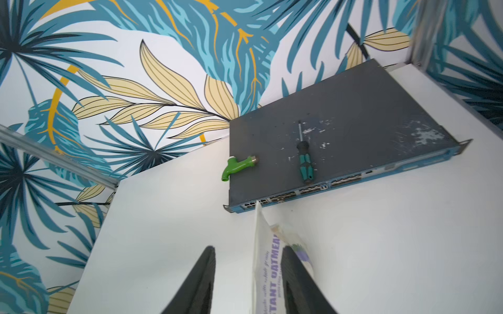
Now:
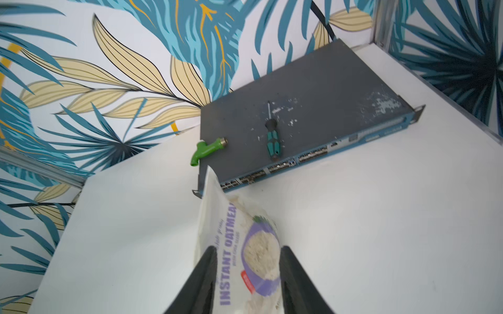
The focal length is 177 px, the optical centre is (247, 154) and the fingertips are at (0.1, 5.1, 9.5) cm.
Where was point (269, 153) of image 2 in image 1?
[302, 177]
